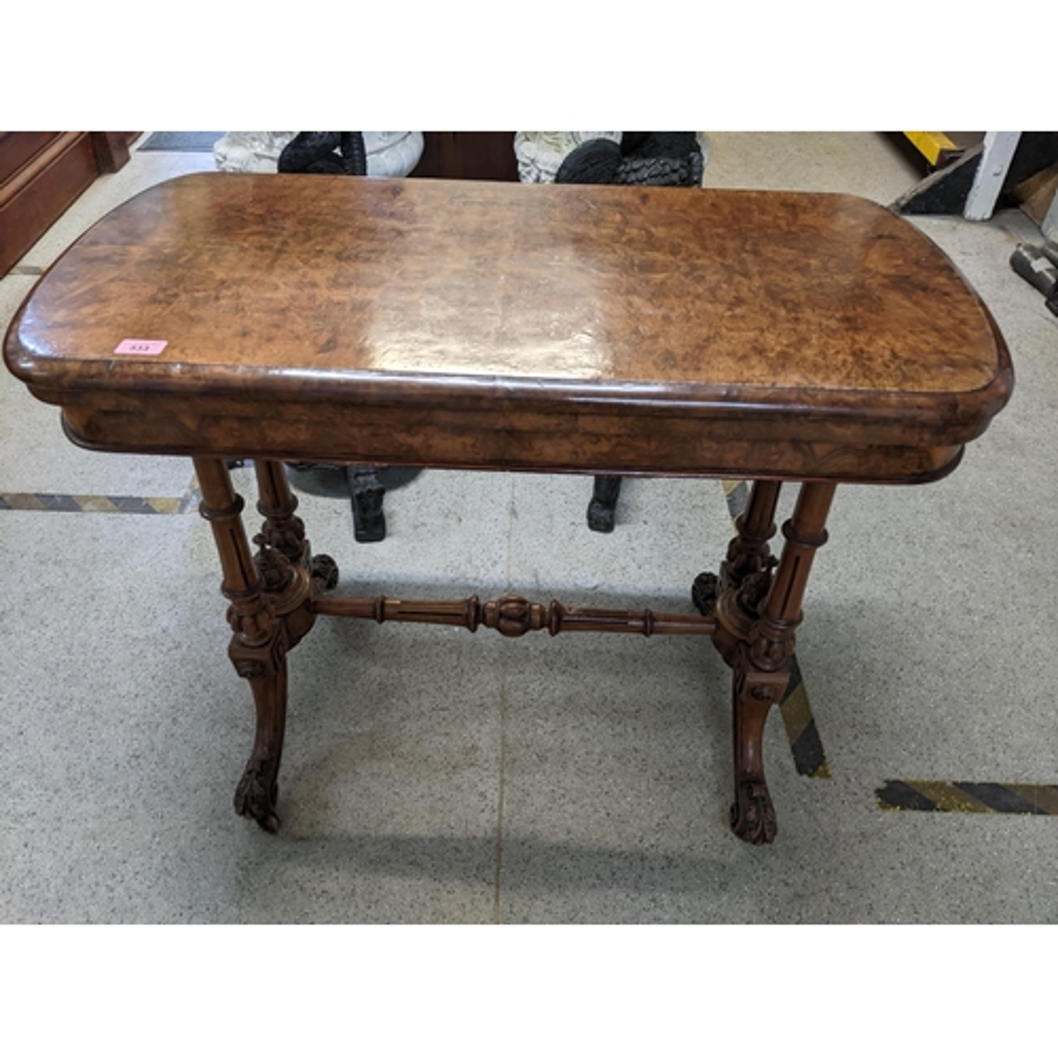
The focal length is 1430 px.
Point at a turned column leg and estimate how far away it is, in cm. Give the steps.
Location: (250, 642)
Opposite edges: (221, 460), (276, 828)
Size in pixels = sqrt((276 - 221)^2 + (828 - 460)^2) = 372 px
Real size: about 43.5 cm
Depth = focal length * real size / size in pixels = 1430 * 43.5 / 372 = 167.2 cm
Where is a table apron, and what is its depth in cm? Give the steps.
Location: (502, 439)
Opposite edges: (64, 420), (959, 458)
Size in pixels = sqrt((959 - 64)^2 + (458 - 420)^2) = 896 px
Real size: about 85.8 cm
Depth = focal length * real size / size in pixels = 1430 * 85.8 / 896 = 136.9 cm
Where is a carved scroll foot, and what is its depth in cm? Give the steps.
Location: (752, 750)
Opposite edges: (748, 650), (752, 843)
Size in pixels = sqrt((752 - 748)^2 + (843 - 650)^2) = 193 px
Real size: about 23.0 cm
Depth = focal length * real size / size in pixels = 1430 * 23.0 / 193 = 170.4 cm
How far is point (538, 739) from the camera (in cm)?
181.7
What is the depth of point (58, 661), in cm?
189.9
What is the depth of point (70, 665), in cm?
189.3
